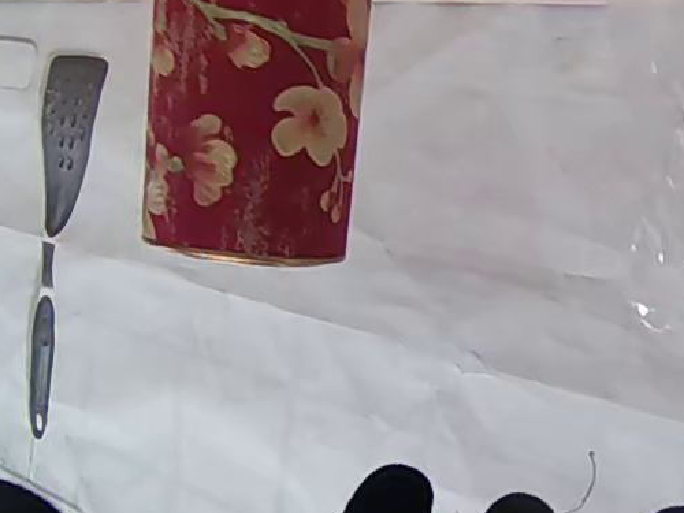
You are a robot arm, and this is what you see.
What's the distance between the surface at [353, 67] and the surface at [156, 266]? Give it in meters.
0.346
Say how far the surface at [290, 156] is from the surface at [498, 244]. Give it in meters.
0.220
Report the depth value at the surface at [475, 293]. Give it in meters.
0.521
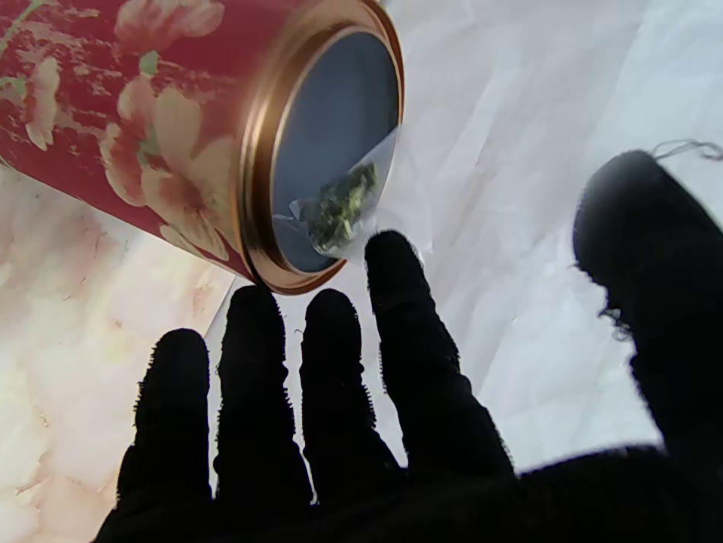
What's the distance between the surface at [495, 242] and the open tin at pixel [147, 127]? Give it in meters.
0.272
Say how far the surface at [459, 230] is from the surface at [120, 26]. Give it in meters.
0.276
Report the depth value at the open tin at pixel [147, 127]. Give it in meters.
0.112
